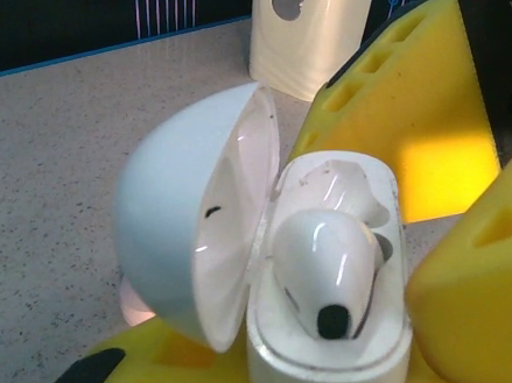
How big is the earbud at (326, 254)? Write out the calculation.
Real size ≈ 1.4 cm
Edge pixels: (303, 328), (340, 212)
Apparent size = √((340 − 303)² + (328 − 212)²) = 122 px
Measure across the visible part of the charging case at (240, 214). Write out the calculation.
Real size ≈ 4.1 cm
Edge pixels: (149, 134), (407, 363)
Apparent size = √((407 − 149)² + (363 − 134)²) = 345 px
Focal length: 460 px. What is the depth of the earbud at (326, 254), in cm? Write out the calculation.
Depth = focal length × real size ÷ apparent size = 460 × 1.4 ÷ 122 = 5.3 cm
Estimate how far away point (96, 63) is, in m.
0.584
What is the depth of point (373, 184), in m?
0.077
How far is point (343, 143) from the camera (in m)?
0.099
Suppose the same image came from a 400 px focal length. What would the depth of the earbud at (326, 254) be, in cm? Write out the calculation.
Depth = focal length × real size ÷ apparent size = 400 × 1.4 ÷ 122 = 4.6 cm
